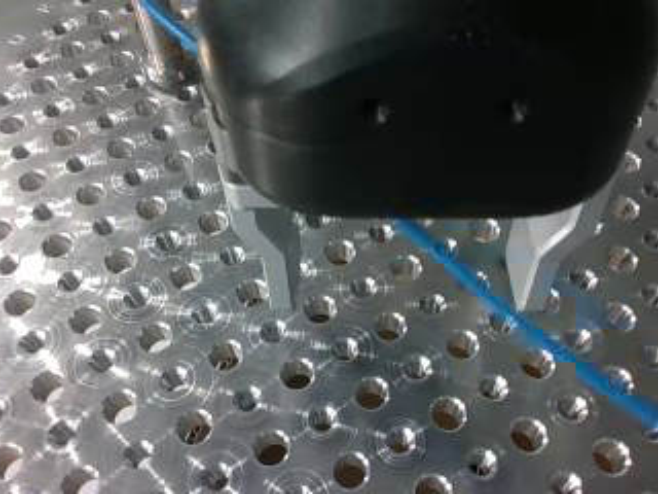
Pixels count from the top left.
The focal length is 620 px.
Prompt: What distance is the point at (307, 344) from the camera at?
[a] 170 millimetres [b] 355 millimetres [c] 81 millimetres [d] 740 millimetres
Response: a

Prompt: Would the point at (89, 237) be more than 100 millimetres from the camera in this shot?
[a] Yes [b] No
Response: a

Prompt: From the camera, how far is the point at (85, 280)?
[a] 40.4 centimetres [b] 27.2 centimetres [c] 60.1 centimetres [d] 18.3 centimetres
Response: d

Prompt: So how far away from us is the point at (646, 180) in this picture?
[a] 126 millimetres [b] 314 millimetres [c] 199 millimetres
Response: c

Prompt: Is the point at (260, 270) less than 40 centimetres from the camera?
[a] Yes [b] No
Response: a

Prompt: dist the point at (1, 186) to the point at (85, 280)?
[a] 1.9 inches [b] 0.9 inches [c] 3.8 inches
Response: a

